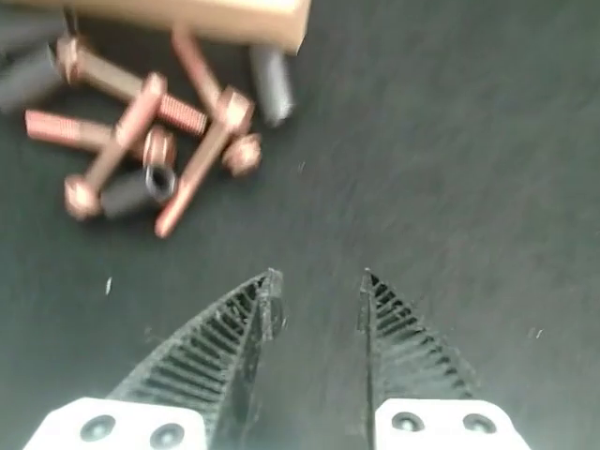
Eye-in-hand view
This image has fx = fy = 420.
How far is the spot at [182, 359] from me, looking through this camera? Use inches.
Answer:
3.7 in
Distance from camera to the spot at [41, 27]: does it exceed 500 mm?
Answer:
nope
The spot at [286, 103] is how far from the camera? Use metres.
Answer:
0.218 m
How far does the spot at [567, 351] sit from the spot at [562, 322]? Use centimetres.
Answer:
1.5 cm
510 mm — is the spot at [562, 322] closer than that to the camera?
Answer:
yep
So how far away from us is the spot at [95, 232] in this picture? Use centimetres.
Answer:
22.8 cm
